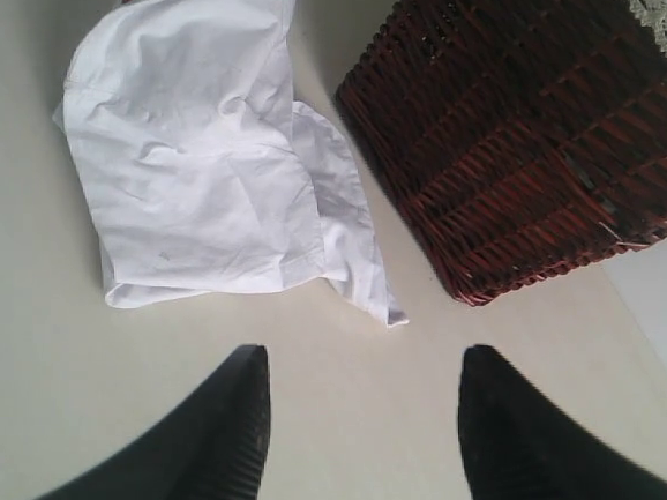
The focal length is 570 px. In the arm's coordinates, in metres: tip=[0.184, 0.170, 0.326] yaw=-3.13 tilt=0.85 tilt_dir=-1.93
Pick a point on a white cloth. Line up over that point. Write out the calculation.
White cloth: at (222, 186)
Going straight down, the gripper lands at: (164, 456)
Offset right in the picture ≈ 0.017 m
Offset up in the picture ≈ 0.229 m
Picture right, in the arm's axes = (cos(yaw), sin(yaw)) = (cos(-3.13), sin(-3.13)) = (-1.000, -0.012)
Picture up, in the arm's axes = (-sin(yaw), cos(yaw)) = (0.012, -1.000)
Move = offset right · picture right + offset up · picture up = 0.017 · (-1.000, -0.012) + 0.229 · (0.012, -1.000) = (-0.014, -0.229) m
New position = tip + move = (0.184, 0.170) + (-0.014, -0.229) = (0.170, -0.059) m
Length of the move = √((-0.014)² + (-0.229)²) = 0.229 m
Lined up to begin with (within 0.02 m)? 0.229 ≥ 0.02, so no
